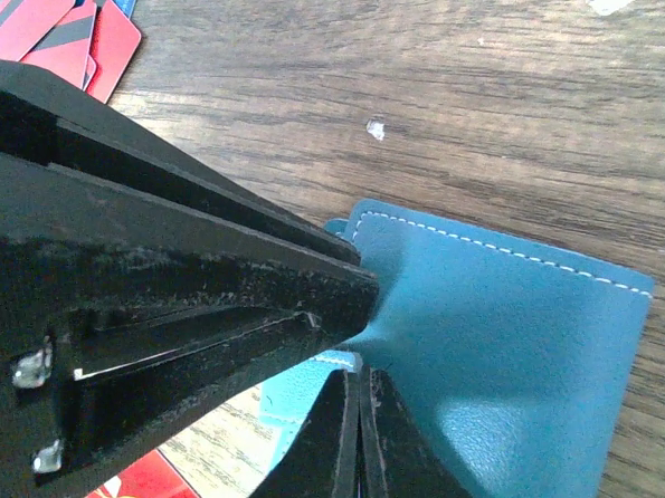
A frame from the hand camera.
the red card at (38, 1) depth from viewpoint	233 mm
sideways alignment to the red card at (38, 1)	173 mm left
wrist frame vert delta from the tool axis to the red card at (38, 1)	89 mm up
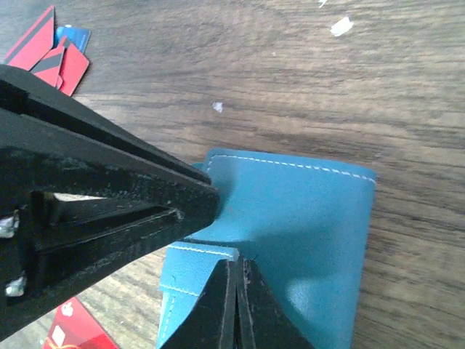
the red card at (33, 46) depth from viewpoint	257 mm
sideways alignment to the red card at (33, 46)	186 mm left
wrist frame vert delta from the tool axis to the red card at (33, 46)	69 mm up
